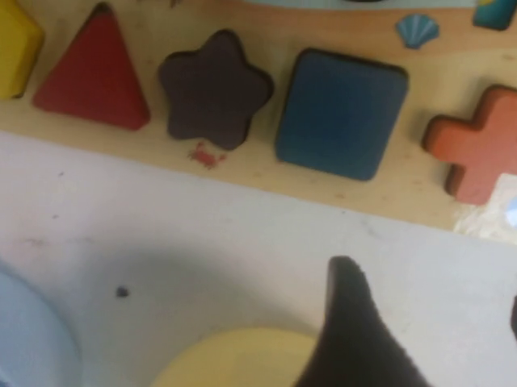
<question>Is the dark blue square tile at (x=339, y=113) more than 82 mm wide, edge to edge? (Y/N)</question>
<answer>N</answer>
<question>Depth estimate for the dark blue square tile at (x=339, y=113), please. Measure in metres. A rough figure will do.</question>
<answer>0.15 m</answer>
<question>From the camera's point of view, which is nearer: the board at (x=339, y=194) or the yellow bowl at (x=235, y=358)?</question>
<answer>the board</answer>
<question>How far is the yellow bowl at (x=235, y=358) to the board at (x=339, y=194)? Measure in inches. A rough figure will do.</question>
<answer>3 in</answer>
